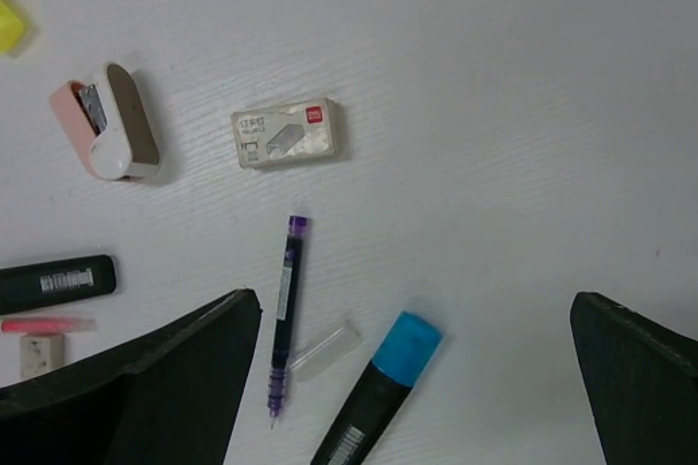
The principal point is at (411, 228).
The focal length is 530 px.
Q: Measured from the gripper fingertips, where does the white eraser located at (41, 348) sit? Use centimeters and the camera axes x forward, y left, z up, and give x, y, z.
A: (16.5, 22.2, -5.1)
Q: How is the stapler positioned relative to the gripper's fingertips? Answer with x, y, z in centimeters, where the camera axes are x forward, y left, z up.
A: (13.7, 16.9, 8.2)
